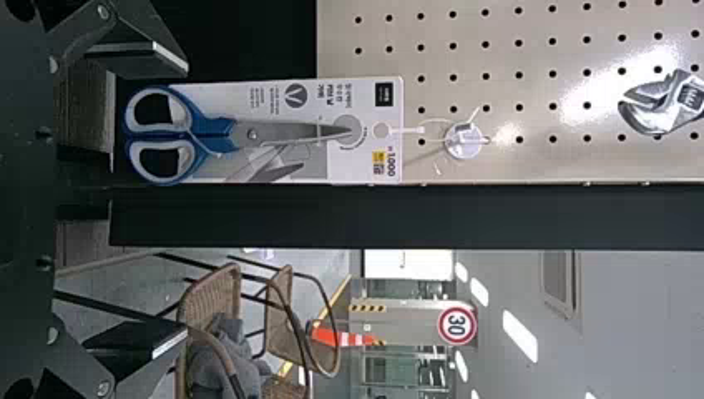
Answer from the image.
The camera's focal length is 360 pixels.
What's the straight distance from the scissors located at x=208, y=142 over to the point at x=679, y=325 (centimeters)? 261.0 cm
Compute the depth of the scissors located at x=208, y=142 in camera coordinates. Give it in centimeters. 25.6 cm
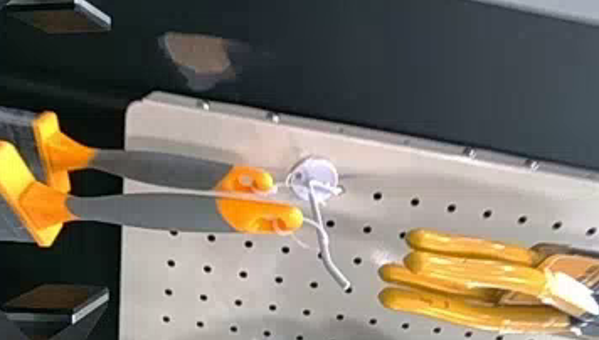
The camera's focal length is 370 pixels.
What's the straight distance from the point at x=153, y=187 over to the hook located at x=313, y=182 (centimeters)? 11.4 cm
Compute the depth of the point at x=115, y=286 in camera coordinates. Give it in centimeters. 32.6 cm
